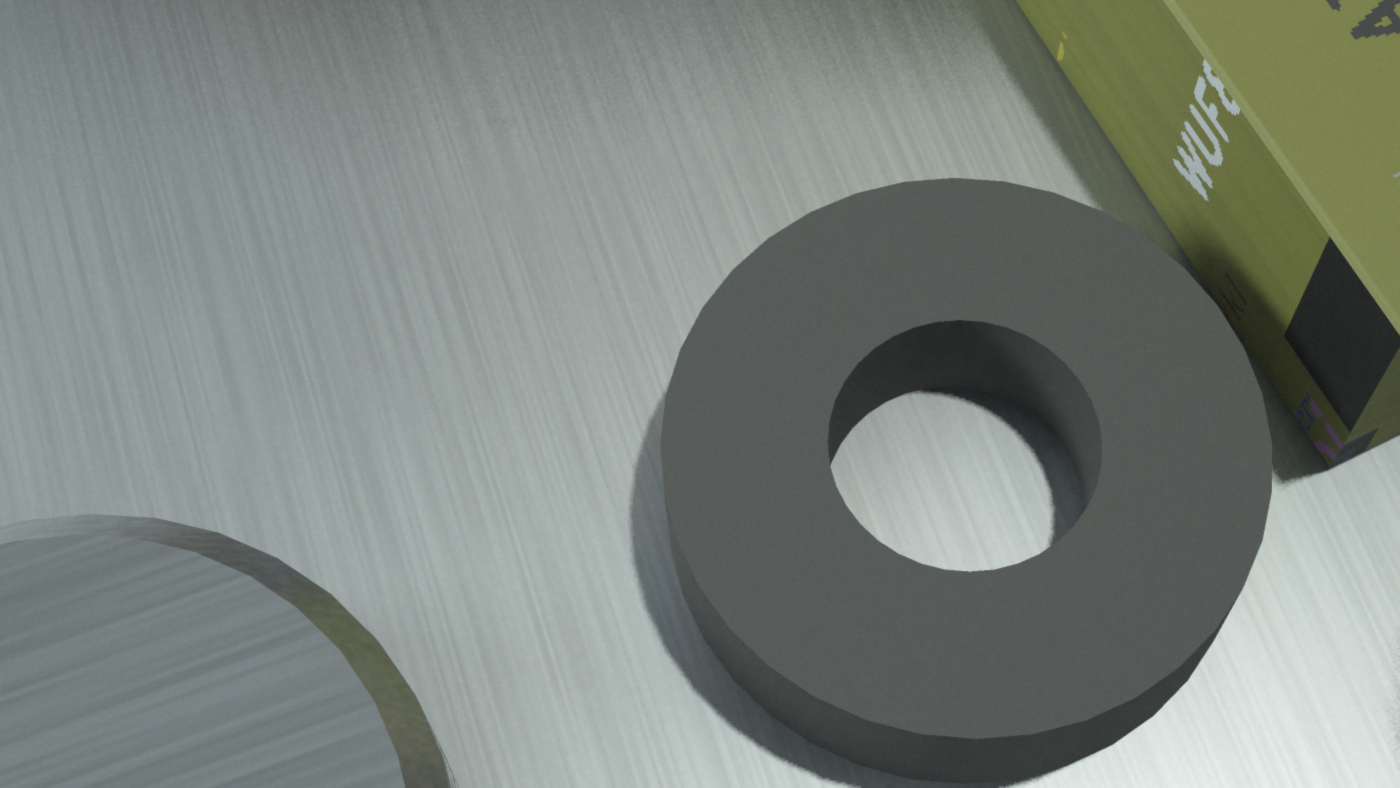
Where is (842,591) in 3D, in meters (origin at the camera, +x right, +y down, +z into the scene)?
(0.016, 0.022, 0.257)

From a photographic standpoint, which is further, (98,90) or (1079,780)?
(98,90)

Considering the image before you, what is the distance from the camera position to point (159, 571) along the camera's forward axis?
244mm

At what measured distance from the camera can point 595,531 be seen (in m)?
0.282

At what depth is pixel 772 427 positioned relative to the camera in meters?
0.266

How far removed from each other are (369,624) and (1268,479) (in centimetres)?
10.9

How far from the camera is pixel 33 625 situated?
0.241 meters

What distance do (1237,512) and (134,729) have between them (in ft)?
0.410

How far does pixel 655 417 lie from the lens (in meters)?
0.288

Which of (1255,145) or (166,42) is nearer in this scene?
(1255,145)

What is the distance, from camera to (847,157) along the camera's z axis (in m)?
0.303

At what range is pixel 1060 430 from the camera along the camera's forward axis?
0.926 feet

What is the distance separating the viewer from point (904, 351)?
0.905 ft

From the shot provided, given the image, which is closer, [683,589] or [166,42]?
[683,589]

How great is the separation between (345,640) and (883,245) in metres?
0.082

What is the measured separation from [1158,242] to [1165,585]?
0.190 feet

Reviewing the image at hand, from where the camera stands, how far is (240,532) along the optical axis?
0.283 m

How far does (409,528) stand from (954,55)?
0.324 ft

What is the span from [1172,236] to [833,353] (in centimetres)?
5.5

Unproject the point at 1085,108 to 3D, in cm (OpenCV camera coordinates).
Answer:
(5.2, -3.8, 30.5)

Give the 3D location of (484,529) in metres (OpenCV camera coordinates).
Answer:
(-0.027, 0.017, 0.282)
